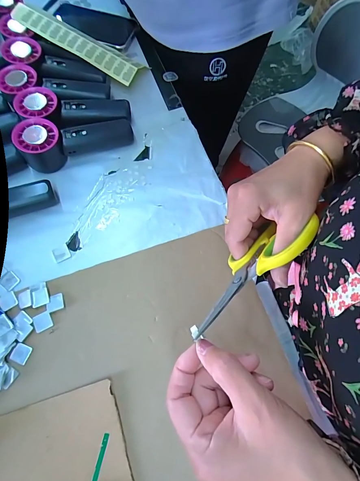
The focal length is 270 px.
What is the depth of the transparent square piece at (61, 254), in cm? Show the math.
Opposite edges: (54, 259), (69, 251)
Real size ≈ 2.4 cm
Apparent size = √((69 - 54)² + (259 - 251)²) = 17 px
Depth = focal length · real size / apparent size = 270 · 2.4 / 17 = 38.1 cm
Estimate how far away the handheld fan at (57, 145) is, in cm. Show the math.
Opposite edges: (11, 139), (133, 140)
Real size ≈ 17.7 cm
Apparent size = √((133 - 11)² + (140 - 139)²) = 122 px
Depth = focal length · real size / apparent size = 270 · 17.7 / 122 = 39.2 cm
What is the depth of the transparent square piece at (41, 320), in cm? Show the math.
Opposite edges: (33, 326), (51, 317)
Real size ≈ 2.4 cm
Apparent size = √((51 - 33)² + (326 - 317)²) = 20 px
Depth = focal length · real size / apparent size = 270 · 2.4 / 20 = 32.4 cm
